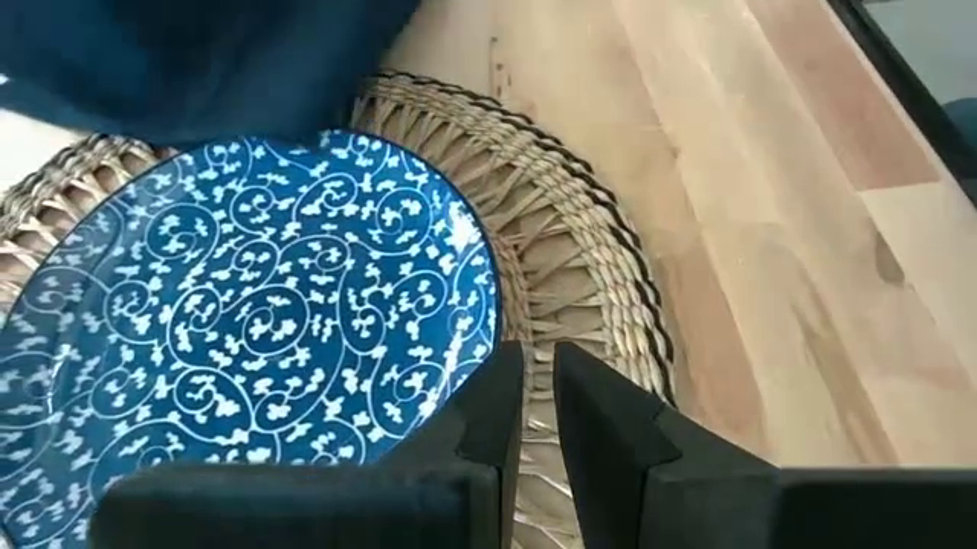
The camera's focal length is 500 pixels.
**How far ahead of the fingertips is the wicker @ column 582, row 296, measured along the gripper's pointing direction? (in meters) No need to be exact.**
The wicker @ column 582, row 296 is 0.12 m ahead.

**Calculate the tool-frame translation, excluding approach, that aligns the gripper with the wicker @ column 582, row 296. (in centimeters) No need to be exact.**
You'd move 3 cm right and 3 cm down.

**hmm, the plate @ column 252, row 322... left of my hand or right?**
Should be left.

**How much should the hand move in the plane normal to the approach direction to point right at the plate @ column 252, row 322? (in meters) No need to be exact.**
Move 0.12 m left and 0.04 m down.

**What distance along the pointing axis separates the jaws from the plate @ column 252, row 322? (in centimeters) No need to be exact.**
Around 10 cm to go.

